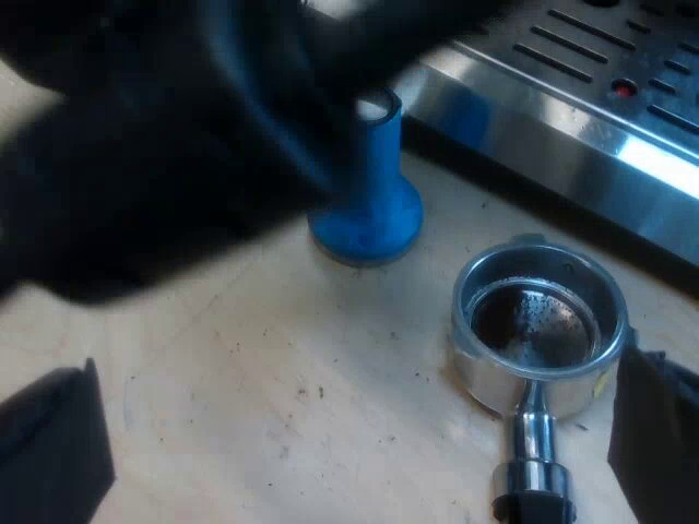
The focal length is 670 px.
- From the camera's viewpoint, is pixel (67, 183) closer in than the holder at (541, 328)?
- Yes.
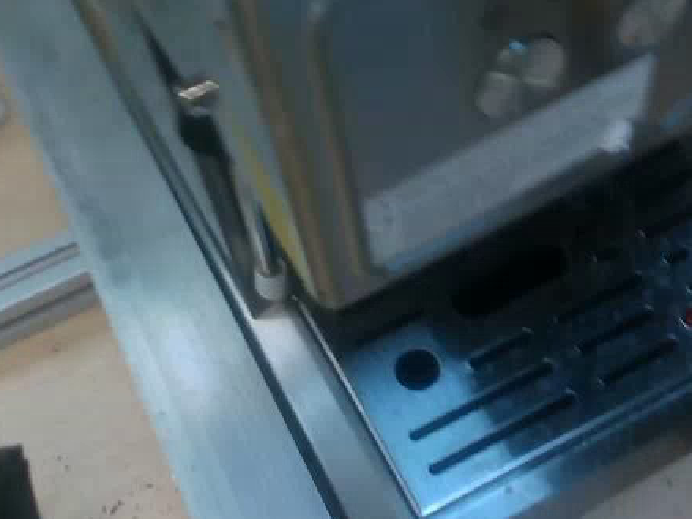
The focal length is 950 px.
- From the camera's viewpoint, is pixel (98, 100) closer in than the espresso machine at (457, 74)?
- No.
